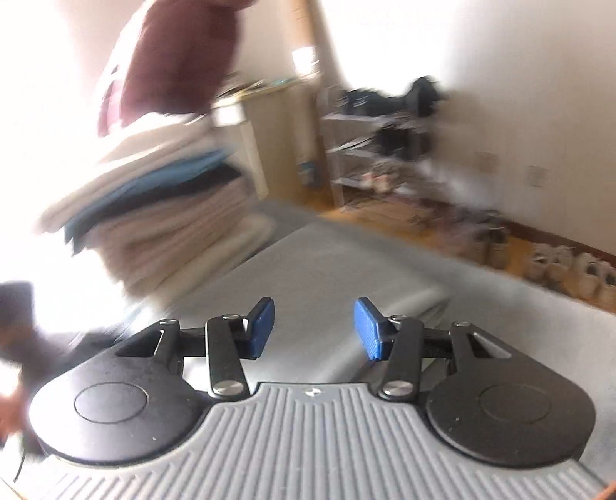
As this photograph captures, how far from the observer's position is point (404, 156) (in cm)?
112.4

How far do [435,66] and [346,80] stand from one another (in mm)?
478

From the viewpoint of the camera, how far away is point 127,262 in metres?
0.224

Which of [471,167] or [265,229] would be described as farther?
[471,167]

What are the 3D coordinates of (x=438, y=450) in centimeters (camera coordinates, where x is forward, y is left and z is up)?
(4.1, -2.3, -3.8)

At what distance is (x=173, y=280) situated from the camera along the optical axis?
26.0cm

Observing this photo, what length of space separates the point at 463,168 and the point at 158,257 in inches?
49.79

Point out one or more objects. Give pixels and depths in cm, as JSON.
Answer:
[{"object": "shoe rack", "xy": [381, 146], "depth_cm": 116.3}]

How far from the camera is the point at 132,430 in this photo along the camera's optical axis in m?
0.041

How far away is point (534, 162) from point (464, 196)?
0.387 m

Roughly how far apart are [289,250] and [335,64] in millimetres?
1374

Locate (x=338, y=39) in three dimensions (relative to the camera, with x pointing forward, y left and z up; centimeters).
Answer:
(115.7, -11.9, 105.5)

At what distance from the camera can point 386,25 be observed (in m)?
0.979

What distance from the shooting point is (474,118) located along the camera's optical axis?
0.986 metres

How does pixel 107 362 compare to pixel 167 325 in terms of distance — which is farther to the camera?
pixel 167 325

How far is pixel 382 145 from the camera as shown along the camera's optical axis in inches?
45.68

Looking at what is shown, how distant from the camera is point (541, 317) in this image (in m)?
0.192

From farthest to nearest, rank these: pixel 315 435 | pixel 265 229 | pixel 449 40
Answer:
pixel 449 40
pixel 265 229
pixel 315 435
